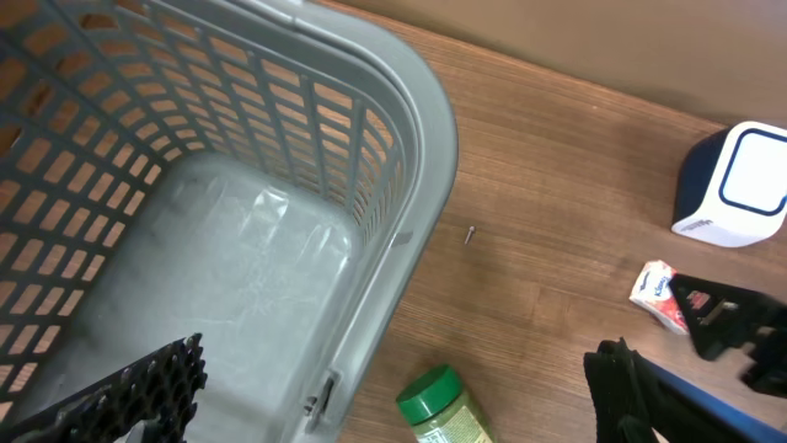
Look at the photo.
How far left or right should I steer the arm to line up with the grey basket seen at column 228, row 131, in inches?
Left: 6 inches.
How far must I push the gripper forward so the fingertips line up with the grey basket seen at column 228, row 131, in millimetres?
296 millimetres.
